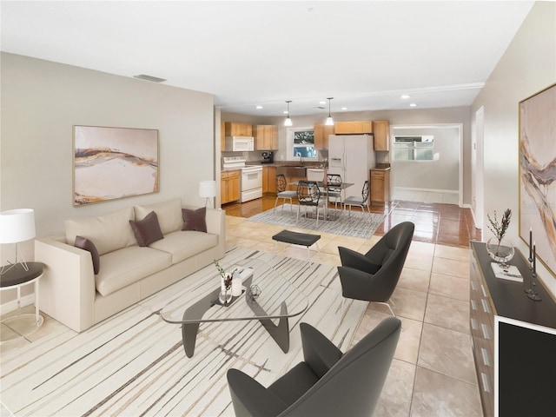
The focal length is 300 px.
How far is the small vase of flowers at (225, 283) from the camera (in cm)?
247.5
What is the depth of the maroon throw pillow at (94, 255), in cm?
288.9
